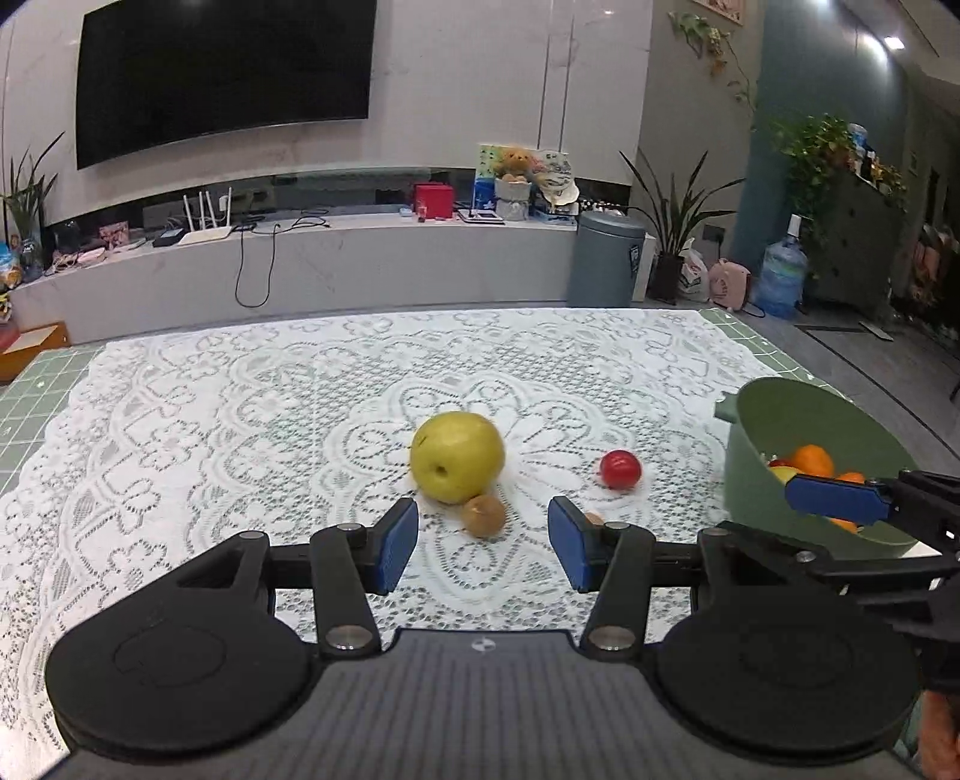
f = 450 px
Who is nearer to the camera, the small brown fruit at (x=485, y=513) or the green basket at (x=778, y=415)? Answer: small brown fruit
With the gripper opened to 2 inches, will the small brown fruit at (x=485, y=513) fit between the fingers? Answer: Yep.
